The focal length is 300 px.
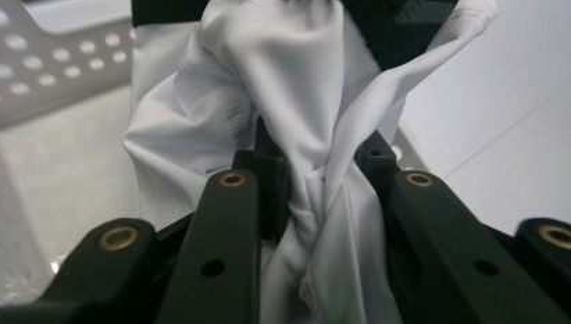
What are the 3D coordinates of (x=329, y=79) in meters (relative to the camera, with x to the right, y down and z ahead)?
(0.013, -0.025, 0.091)

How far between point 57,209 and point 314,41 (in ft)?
0.635

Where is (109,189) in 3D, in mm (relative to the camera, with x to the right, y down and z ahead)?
(-115, 18, 197)

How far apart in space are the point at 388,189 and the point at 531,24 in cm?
44.5

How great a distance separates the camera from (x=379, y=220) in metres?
0.082

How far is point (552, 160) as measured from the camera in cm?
30.7

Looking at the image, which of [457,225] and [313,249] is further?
[313,249]

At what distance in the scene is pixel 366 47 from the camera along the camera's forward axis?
3.99 inches

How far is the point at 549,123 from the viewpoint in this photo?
325 millimetres

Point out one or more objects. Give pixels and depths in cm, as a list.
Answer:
- basket (50,66): 18.4 cm
- white cloth (286,81): 9.2 cm

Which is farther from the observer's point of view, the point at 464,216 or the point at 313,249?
the point at 313,249

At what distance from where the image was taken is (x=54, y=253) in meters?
0.181

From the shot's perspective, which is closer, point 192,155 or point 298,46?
point 298,46

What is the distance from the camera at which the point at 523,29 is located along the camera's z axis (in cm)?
37.0

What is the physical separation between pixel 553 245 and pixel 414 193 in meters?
0.028

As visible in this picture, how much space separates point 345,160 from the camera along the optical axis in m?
0.089

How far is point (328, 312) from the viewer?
8.1cm
